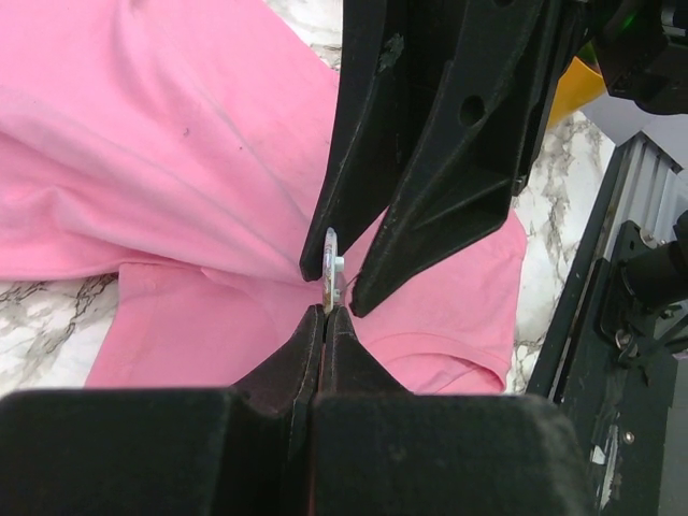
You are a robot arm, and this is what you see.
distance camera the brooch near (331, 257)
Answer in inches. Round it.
It's 6 inches away.
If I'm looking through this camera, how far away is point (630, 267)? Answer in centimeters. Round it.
It's 48 centimeters away.
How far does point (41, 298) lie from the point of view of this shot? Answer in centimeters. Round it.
It's roughly 25 centimeters from the lens.
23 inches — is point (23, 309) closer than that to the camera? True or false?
true
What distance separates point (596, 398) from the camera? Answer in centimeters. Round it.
Roughly 40 centimeters from the viewpoint.
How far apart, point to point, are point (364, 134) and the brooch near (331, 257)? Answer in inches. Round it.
They're about 2 inches apart.
